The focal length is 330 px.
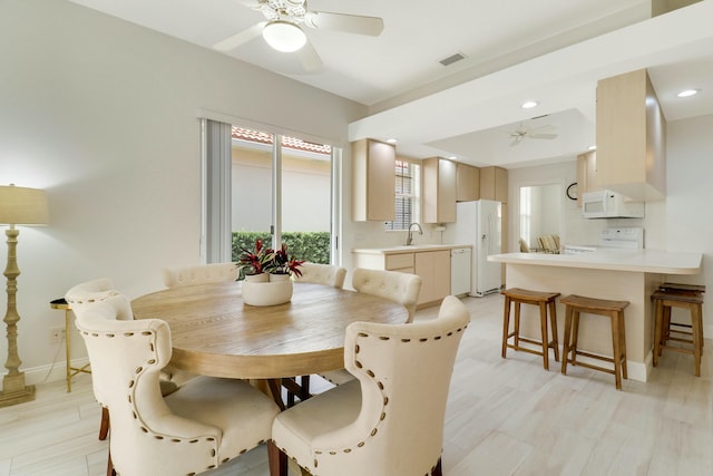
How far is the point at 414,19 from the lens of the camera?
8.90 feet

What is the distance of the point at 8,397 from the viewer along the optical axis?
7.13ft

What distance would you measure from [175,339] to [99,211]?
2.13m

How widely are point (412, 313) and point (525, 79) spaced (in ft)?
7.48

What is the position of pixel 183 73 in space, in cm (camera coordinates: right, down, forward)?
(-162, -154, 304)

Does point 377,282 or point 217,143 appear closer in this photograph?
point 377,282

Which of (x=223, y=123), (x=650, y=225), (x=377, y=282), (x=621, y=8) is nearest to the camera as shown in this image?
(x=377, y=282)

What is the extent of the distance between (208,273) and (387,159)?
2890 millimetres

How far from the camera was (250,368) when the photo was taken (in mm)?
1039

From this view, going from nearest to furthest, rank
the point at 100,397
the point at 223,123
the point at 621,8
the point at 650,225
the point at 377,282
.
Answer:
the point at 100,397 → the point at 377,282 → the point at 621,8 → the point at 223,123 → the point at 650,225

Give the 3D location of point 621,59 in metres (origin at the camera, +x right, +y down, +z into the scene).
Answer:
(1.88, -1.26, 2.30)

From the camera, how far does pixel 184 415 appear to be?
3.92 feet

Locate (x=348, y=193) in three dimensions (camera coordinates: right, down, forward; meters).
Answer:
(-0.11, -0.61, 4.44)

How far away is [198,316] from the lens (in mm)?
1477

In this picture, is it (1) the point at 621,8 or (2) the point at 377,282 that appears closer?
(2) the point at 377,282

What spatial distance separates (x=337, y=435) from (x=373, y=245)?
386cm

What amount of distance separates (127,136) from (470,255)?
4.99m

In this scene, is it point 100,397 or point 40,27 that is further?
point 40,27

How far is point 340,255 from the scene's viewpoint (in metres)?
4.36

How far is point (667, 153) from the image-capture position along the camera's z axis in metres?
3.78

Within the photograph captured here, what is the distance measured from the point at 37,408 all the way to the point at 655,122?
5.19m

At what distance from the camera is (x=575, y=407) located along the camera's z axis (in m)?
2.12

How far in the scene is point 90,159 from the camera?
8.52ft
